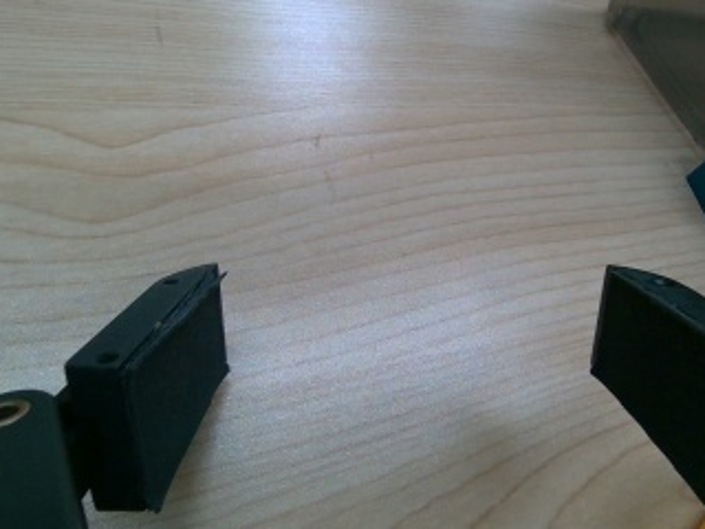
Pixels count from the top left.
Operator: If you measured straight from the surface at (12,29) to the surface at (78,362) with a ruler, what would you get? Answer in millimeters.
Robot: roughly 138 mm
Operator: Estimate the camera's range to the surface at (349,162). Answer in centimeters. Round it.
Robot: 14 cm.
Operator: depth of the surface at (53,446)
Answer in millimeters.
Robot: 48 mm from the camera.
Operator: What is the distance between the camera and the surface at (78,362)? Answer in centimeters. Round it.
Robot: I'd estimate 6 cm.
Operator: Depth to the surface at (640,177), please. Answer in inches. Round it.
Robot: That's 7 in.
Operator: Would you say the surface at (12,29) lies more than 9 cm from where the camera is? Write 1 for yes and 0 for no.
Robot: 1
